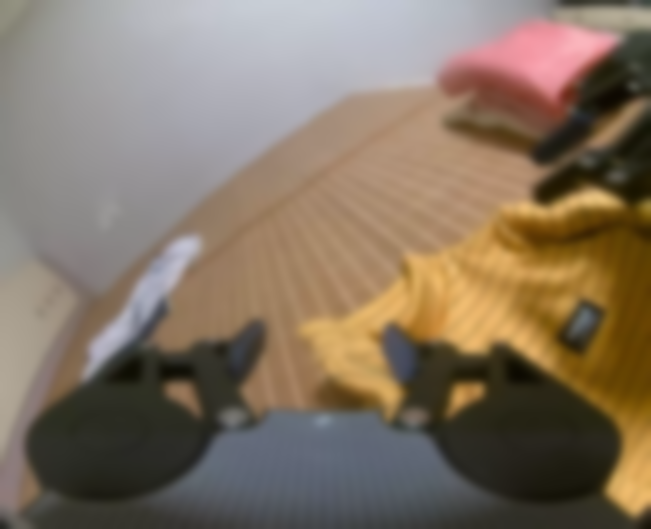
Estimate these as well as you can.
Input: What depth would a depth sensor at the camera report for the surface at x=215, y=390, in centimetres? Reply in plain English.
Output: Its depth is about 7.1 cm.
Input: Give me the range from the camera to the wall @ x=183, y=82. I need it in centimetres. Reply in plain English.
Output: The depth is 121.6 cm.
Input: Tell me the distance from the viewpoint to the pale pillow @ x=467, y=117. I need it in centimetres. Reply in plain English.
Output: Maybe 45.9 cm.
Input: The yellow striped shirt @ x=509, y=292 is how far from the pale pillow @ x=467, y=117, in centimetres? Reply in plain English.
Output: About 40.9 cm, straight-line.
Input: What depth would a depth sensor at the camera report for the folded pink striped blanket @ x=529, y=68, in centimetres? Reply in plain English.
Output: Maybe 25.0 cm.
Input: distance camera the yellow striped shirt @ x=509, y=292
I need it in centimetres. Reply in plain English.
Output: Maybe 18.4 cm.
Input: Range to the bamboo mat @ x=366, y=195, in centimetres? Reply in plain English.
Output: 46.3 cm or so.
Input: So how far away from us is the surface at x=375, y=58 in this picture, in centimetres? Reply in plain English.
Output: Around 142.2 cm.
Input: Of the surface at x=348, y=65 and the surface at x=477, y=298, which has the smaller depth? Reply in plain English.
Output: The surface at x=477, y=298 is nearer the lens.
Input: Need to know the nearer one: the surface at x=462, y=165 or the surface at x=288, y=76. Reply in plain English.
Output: The surface at x=462, y=165 is the nearer one.
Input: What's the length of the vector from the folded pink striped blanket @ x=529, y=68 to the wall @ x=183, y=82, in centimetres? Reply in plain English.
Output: My estimate is 149.9 cm.
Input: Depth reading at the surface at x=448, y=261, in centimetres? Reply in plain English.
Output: 23.2 cm.
